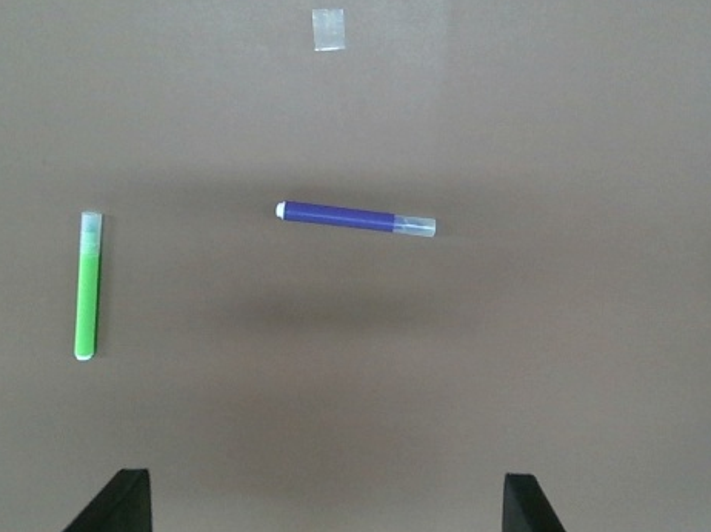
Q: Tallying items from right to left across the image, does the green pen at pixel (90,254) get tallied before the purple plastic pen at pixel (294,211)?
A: No.
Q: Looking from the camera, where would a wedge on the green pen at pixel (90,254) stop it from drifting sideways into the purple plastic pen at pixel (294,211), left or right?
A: Right.
